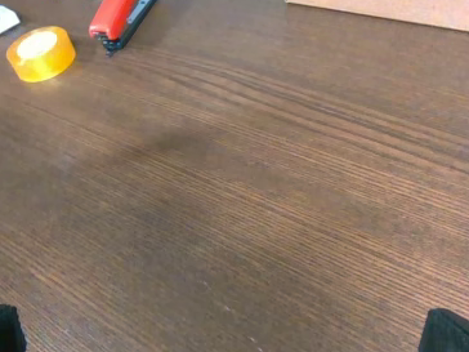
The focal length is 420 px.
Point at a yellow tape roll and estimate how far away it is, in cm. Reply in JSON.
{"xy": [41, 50], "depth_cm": 35.9}
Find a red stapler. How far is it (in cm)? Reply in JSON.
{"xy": [128, 4], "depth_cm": 37.4}
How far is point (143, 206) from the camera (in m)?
0.264
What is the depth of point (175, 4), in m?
0.413
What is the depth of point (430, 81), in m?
0.296
